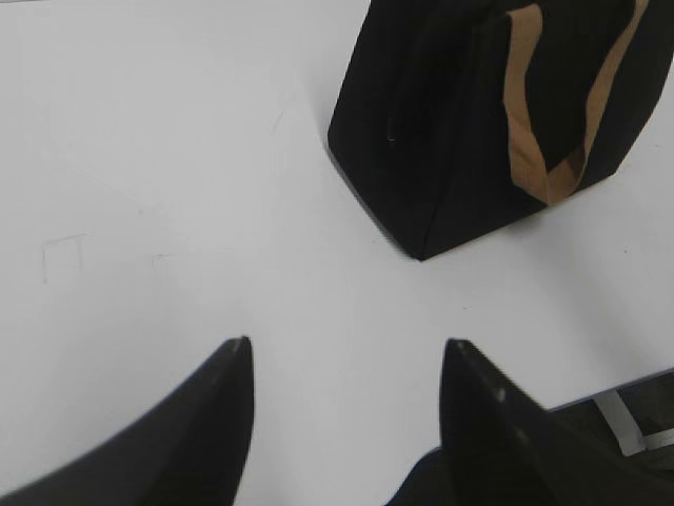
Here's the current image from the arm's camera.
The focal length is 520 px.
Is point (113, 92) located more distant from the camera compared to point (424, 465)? yes
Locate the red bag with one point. This photo doesn't show any red bag.
